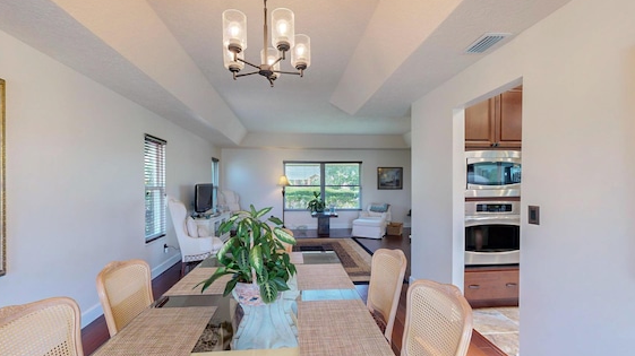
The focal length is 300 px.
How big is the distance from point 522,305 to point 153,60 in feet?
11.5

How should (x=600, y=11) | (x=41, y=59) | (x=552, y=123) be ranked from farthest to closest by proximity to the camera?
(x=41, y=59) > (x=552, y=123) > (x=600, y=11)

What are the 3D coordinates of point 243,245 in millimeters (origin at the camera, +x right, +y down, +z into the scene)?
(-321, 296, 1273)

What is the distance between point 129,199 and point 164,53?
1.77 meters

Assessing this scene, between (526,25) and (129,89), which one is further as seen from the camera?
(129,89)

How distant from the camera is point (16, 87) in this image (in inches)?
80.3

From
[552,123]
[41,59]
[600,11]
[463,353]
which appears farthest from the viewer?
[41,59]

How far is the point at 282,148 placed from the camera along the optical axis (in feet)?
27.1

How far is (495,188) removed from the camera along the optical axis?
2948mm

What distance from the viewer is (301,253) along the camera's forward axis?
7.82ft

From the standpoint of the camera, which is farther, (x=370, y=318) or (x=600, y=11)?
(x=600, y=11)

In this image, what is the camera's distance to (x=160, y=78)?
2.88m

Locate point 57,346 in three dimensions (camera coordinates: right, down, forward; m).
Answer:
(-0.94, 0.61, 1.03)

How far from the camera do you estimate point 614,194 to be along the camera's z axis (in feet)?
4.73

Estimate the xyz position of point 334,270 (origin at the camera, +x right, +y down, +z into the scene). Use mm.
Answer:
(109, 611, 1931)

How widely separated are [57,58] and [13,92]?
0.47 m

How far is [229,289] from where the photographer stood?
1244 mm

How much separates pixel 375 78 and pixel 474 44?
42.6 inches

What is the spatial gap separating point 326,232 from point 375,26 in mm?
5776

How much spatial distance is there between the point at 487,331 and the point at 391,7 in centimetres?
279

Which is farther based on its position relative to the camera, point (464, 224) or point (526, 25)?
point (464, 224)

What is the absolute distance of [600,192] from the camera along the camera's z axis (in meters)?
1.51

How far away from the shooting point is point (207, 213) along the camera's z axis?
230 inches
